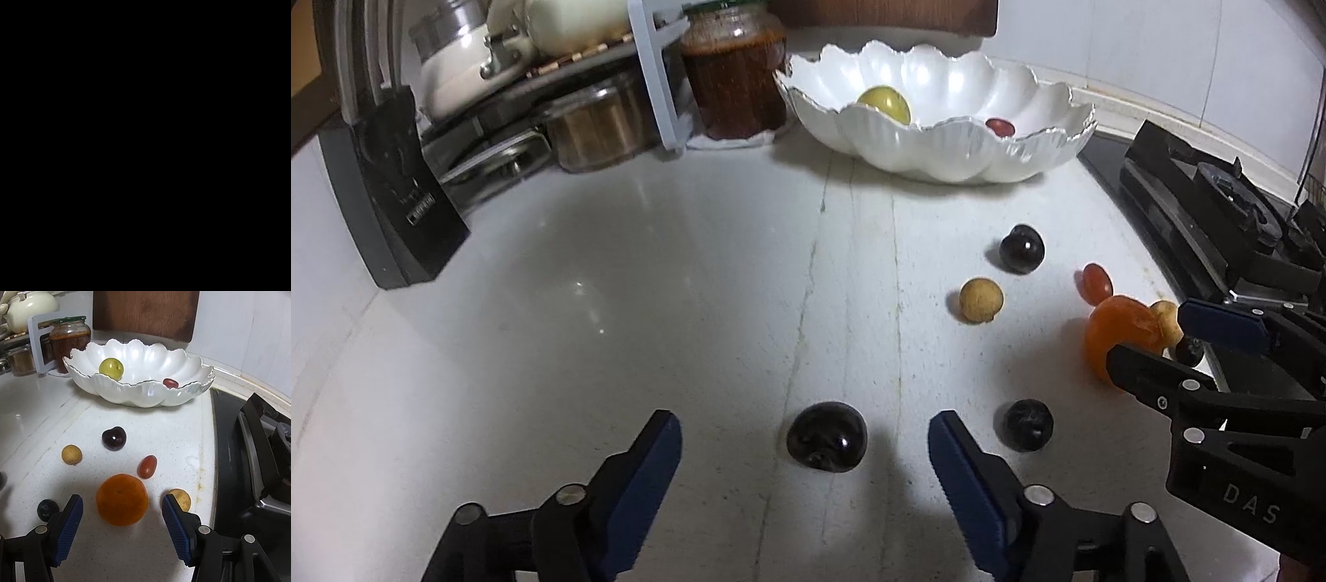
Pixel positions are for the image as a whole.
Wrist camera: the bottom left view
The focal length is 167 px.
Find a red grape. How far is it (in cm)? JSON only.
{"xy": [170, 383], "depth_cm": 29.4}
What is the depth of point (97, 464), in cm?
18.8
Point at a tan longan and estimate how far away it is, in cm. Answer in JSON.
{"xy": [71, 454], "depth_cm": 17.4}
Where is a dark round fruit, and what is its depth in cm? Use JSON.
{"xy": [47, 509], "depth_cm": 13.4}
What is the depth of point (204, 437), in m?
0.224
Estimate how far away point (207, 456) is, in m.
0.199
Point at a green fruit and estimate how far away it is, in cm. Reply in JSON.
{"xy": [111, 368], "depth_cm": 28.1}
